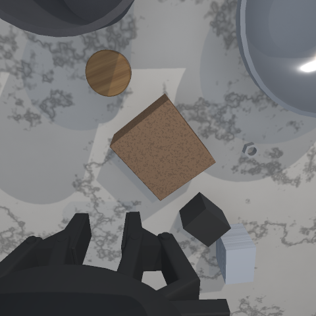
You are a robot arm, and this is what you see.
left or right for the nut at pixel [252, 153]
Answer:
right
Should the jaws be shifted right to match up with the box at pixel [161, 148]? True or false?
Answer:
true
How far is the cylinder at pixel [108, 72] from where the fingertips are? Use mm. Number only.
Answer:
113
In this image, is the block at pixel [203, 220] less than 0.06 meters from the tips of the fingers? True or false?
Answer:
false
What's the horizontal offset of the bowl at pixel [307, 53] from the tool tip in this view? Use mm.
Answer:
right by 157
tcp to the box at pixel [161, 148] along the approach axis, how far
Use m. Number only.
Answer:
0.065
